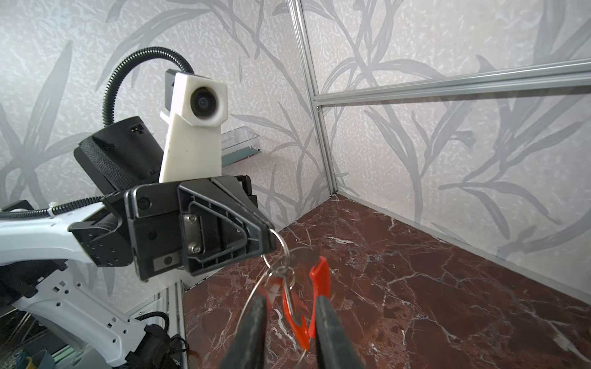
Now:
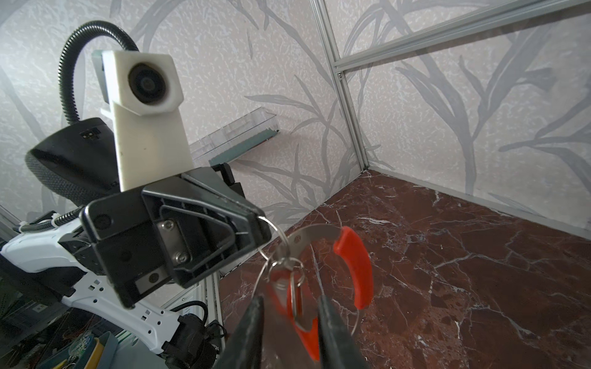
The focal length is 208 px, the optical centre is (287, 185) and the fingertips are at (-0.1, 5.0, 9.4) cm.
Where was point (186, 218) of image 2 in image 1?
[208, 216]
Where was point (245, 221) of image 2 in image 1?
[258, 230]
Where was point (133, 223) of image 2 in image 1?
[166, 209]
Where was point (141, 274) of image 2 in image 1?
[159, 254]
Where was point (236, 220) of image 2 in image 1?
[250, 228]
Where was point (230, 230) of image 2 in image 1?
[244, 234]
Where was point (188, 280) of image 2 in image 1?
[197, 269]
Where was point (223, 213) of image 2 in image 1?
[241, 219]
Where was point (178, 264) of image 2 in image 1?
[192, 253]
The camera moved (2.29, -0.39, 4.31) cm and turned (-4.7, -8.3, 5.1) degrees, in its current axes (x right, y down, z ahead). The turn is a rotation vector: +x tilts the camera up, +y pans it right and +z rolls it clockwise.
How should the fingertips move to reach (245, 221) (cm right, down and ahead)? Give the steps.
Same point in image 1: (258, 230)
Lens distortion: small
Corrected for the turn = (258, 230) rotated by (4.7, 8.3, -5.1) degrees = (292, 213)
Disparity in x = 292 - 245 = 47 px
Pixels from centre = 292 - 287 = 5 px
Depth = (focal length · move right - pixels from centre · move ahead) / disparity = (208 · 2.29 - 5 · 4.31) / 47 = (476.32 - 21.55) / 47 = 454.77 / 47 = 9.7 cm
Right of the camera ≈ -2.0 cm
Down from the camera ≈ 1.5 cm
From the fingertips = (right, down, depth) - fingertips = (-2.0, 1.5, 9.7) - (-0.1, 5.0, 9.4) = (-1.9, -3.5, 0.3) cm
If I closed now, would that point be between the fingertips? no
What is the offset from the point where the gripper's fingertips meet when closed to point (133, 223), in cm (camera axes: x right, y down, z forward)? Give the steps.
Same point in image 1: (166, 209)
Lens distortion: small
Corrected for the turn = (166, 209) rotated by (4.7, 8.3, -5.1) degrees = (206, 199)
Disparity in x = 206 - 133 = 73 px
Pixels from centre = 206 - 287 = -81 px
Depth = (focal length · move right - pixels from centre · move ahead) / disparity = (208 · 2.29 - (-81) · 4.31) / 73 = (476.32 - (-349.11)) / 73 = 825.43 / 73 = 11.3 cm
Right of the camera ≈ -8.4 cm
Down from the camera ≈ 1.9 cm
From the fingertips = (right, down, depth) - fingertips = (-8.4, 1.9, 11.3) - (-0.1, 5.0, 9.4) = (-8.3, -3.1, 1.9) cm
If I closed now, would that point be between the fingertips? no
